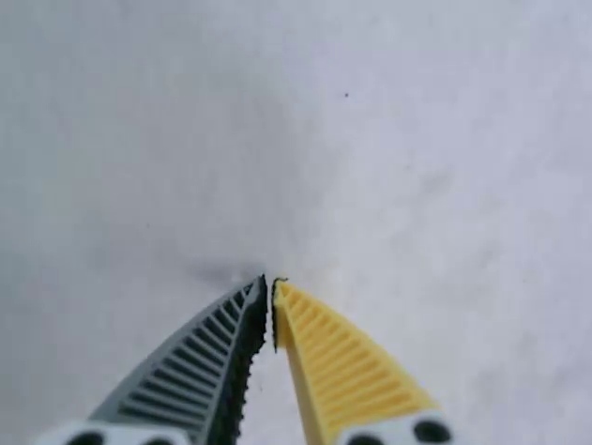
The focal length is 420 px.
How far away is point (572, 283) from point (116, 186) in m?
0.147

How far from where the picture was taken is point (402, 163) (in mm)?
130

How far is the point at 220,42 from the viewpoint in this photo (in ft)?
0.410

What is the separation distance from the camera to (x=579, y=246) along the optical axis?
5.33 inches

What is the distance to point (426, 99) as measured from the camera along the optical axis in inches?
5.05

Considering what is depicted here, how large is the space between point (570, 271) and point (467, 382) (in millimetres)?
49

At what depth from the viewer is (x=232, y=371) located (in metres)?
0.093

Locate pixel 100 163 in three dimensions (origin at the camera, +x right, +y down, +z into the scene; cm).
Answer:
(-5.8, -1.8, 12.8)

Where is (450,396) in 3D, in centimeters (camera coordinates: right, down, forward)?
(5.1, 5.7, 14.0)

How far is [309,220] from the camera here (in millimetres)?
132

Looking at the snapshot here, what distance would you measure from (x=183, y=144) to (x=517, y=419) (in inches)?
5.56

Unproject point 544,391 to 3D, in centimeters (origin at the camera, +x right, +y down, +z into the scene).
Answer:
(8.3, 5.7, 14.1)

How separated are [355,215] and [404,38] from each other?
0.179 ft

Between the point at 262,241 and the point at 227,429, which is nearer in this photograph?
the point at 227,429

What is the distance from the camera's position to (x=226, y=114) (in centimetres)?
12.7

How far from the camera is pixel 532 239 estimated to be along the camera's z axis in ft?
0.441

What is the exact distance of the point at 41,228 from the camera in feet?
0.425

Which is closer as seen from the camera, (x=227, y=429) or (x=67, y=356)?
(x=227, y=429)

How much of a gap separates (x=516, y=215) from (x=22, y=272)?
155 millimetres

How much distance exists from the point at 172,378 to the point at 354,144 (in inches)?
3.23

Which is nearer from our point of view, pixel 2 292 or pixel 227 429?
pixel 227 429
